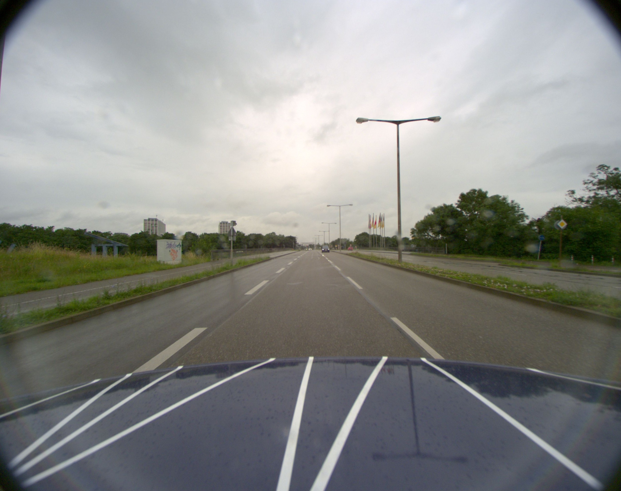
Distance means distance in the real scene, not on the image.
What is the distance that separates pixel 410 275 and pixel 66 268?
17606 mm

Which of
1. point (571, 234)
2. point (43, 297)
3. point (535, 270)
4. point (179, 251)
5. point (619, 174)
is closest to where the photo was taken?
point (43, 297)

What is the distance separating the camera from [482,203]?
30968mm

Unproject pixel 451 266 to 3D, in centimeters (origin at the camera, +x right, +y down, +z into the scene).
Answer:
(1057, 139, 1643)

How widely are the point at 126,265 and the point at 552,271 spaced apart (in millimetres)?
26331

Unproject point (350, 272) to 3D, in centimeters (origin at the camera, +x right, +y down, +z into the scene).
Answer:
(229, 145, 1288)

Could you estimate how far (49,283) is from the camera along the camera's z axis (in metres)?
9.12

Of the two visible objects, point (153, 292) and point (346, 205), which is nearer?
point (153, 292)

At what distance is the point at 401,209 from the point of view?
14881mm

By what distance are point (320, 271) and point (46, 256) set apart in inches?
701

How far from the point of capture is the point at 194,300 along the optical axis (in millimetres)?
7195

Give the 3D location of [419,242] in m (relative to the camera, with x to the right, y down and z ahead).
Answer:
(23.54, -1.21, 47.73)

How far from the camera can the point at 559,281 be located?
950 centimetres

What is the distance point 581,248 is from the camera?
72.0 ft

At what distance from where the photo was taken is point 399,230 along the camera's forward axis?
14.7 m

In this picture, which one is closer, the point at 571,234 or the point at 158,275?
the point at 158,275

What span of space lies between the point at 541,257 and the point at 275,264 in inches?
1183

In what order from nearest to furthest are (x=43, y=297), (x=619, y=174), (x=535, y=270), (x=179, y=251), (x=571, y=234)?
(x=43, y=297) < (x=535, y=270) < (x=179, y=251) < (x=571, y=234) < (x=619, y=174)

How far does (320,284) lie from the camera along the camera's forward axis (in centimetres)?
938

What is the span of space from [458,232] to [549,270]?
69.6ft

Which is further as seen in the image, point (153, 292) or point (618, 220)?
point (618, 220)

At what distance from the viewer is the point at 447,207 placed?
33761 mm

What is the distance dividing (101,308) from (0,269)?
962 cm
